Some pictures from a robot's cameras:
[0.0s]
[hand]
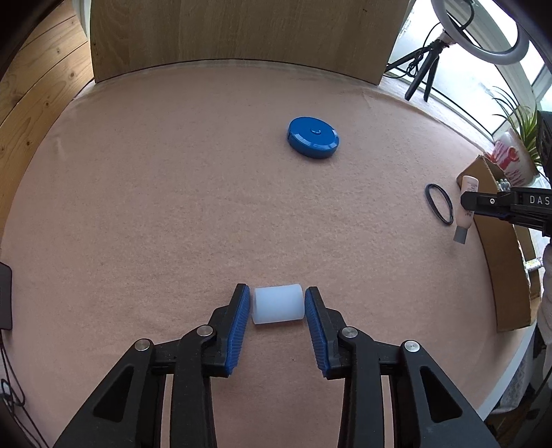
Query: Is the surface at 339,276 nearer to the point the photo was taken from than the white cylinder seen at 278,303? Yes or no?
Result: No.
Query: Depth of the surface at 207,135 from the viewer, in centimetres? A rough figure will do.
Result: 17 centimeters or so.
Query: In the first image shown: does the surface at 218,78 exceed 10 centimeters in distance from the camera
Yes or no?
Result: Yes.
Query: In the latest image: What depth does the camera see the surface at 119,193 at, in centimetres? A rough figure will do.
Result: Somewhere near 13 centimeters.
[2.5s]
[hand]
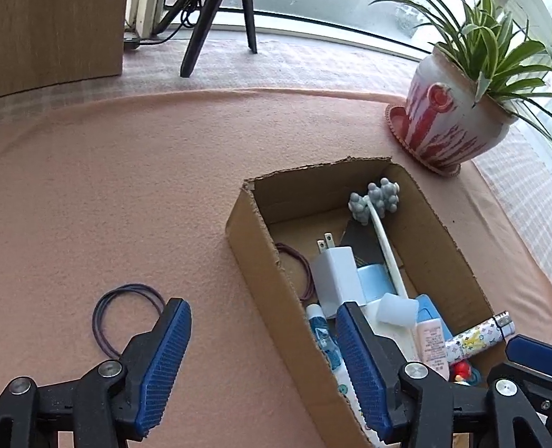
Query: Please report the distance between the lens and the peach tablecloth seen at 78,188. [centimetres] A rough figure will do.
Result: Maybe 23 centimeters.
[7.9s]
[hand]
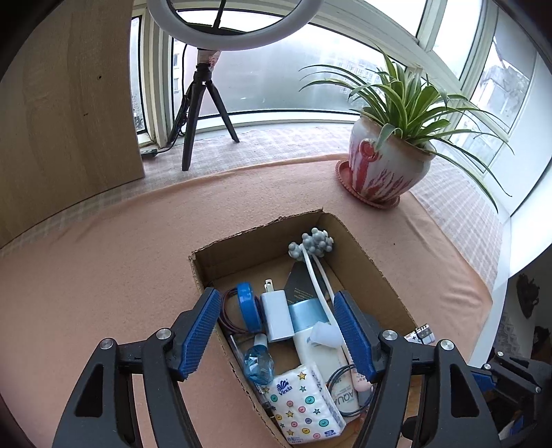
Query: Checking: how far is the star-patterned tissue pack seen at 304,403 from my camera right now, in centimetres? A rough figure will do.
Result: Roughly 13 centimeters.
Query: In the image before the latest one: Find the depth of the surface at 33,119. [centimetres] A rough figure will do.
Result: Around 25 centimeters.
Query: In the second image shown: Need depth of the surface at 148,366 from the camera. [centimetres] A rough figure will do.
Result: I'd estimate 8 centimeters.
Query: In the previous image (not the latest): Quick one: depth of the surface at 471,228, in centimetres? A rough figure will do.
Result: 39 centimeters.
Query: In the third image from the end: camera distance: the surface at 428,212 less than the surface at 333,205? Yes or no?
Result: No.
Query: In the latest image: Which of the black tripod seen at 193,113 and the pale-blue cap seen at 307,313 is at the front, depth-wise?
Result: Going with the pale-blue cap.
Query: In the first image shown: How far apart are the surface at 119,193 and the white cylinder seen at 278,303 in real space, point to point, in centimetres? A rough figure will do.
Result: Just about 15 centimeters.
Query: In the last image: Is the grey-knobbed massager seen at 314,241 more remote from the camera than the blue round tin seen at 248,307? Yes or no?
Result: Yes.
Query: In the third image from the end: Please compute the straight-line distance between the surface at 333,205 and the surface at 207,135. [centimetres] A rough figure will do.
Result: approx 13 centimeters
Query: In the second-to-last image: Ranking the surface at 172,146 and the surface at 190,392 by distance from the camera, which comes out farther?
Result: The surface at 172,146 is the more distant one.
